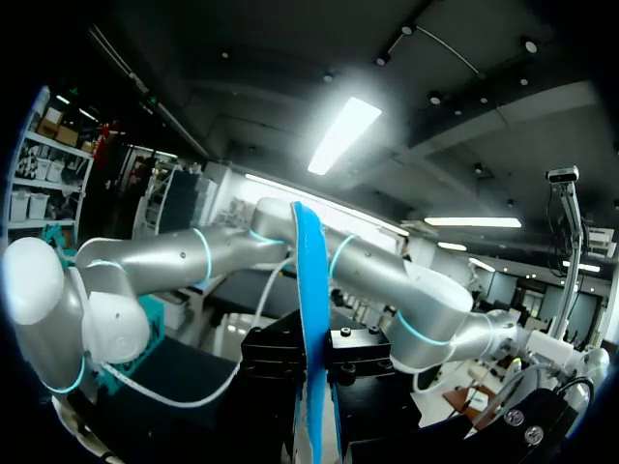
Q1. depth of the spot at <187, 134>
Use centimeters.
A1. Around 391 cm.

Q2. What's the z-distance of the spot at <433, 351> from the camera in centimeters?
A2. Estimated at 28 cm.

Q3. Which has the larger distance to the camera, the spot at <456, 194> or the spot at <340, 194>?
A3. The spot at <340, 194> is the more distant one.

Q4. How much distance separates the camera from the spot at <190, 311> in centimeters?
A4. 124 cm or so.

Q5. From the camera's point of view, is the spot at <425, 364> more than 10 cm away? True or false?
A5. True

